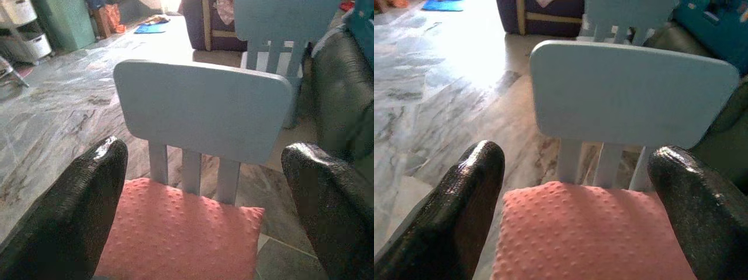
From where this photo was taken, how far away is the pillow @ 590,234?
around 45cm
From where this photo was taken, how far away is point 657,25?
around 102cm
From where this photo was taken, how far away is point 646,189?
around 57cm
From where this photo was taken, how far away is point 650,8?
around 95cm
From where this photo was taken, how far away is point 657,244?
around 45cm
From where this photo was taken, how far away is point 388,97?
around 126cm
What's the z-distance of point 655,215 from the camera?
around 49cm
What is the Euclidean distance between the pillow @ 590,234 and point 650,8?
around 92cm
